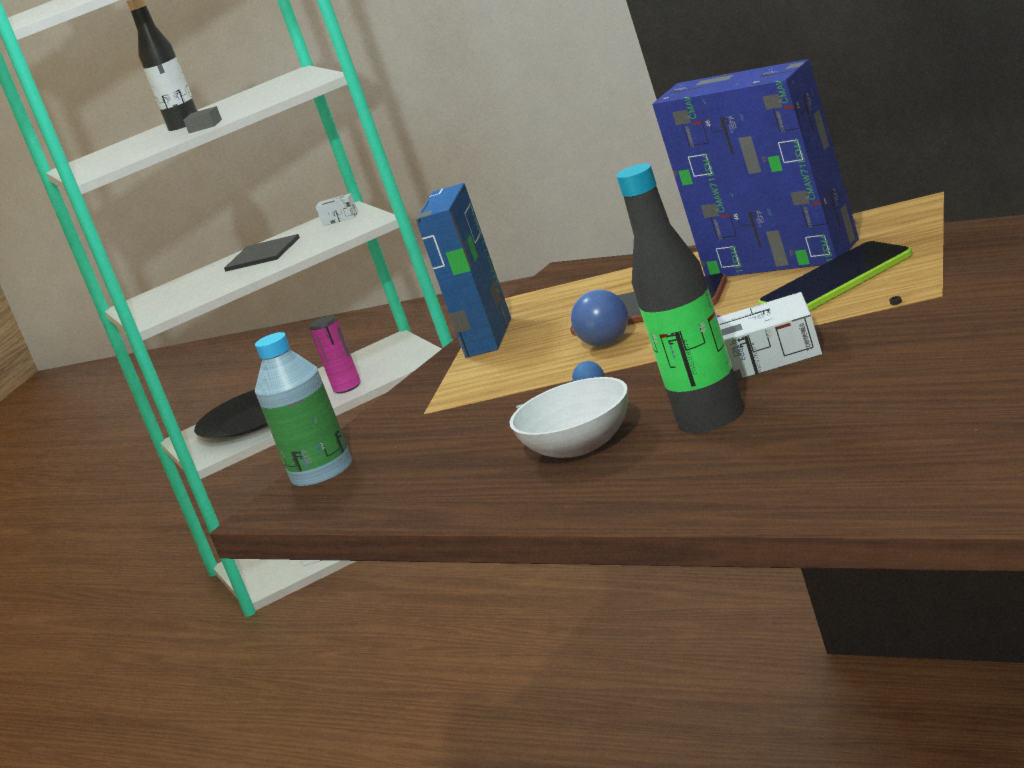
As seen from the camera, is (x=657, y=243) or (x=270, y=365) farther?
(x=270, y=365)

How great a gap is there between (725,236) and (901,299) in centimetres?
25.4

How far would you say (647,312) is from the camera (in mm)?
1676

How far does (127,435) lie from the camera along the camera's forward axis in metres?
4.707

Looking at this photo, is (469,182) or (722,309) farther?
(469,182)

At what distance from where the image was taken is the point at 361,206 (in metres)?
3.665

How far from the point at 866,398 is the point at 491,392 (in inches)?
17.16

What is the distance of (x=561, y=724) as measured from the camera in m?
2.836

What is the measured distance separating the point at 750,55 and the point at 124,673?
1.703 metres

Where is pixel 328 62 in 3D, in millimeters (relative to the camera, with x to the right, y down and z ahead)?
(-438, -768, 4762)

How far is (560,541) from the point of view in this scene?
5.286ft

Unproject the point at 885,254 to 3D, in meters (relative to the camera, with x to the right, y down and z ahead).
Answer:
(0.362, -0.126, 1.934)

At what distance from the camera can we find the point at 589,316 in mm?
1944

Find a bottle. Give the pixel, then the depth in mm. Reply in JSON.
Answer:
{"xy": [678, 312], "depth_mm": 1663}

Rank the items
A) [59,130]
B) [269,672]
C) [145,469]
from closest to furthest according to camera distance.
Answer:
[269,672] < [145,469] < [59,130]

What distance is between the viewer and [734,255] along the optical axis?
2032mm

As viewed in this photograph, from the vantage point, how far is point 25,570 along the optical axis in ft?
13.450

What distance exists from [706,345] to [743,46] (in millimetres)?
819
